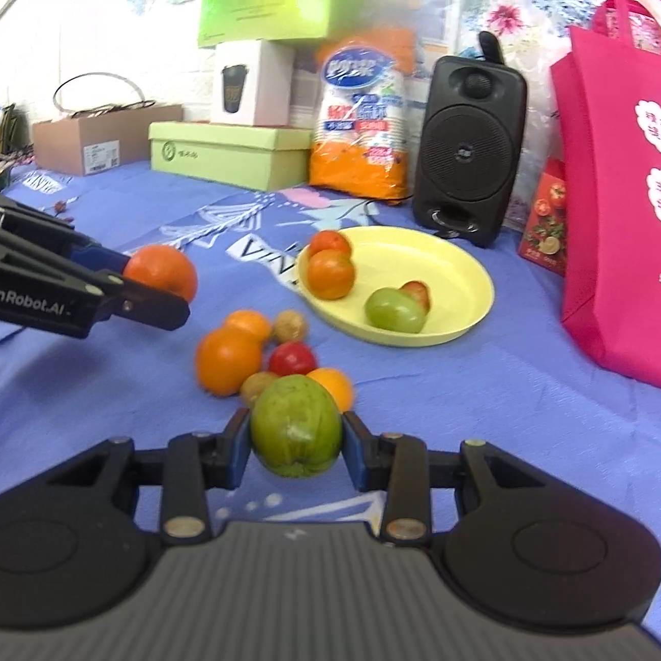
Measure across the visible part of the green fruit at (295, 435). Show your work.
True size ≈ 3.6 cm
Endpoints: (295, 374), (295, 477)
Size in pixels = 477 − 374 = 103 px
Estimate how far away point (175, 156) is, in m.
0.59
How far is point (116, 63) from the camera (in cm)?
74.3
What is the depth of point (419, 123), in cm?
50.1
